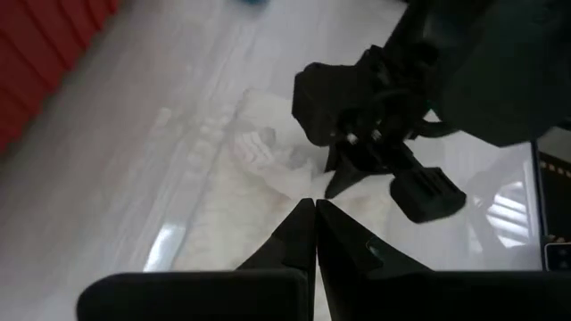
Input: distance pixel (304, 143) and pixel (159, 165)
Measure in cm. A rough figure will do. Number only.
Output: 18
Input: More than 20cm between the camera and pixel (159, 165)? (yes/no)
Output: Yes
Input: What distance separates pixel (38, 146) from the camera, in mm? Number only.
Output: 311
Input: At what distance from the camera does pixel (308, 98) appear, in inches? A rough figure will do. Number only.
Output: 8
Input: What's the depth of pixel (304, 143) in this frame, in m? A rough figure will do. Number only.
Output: 0.39
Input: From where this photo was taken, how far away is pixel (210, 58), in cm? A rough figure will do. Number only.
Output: 41
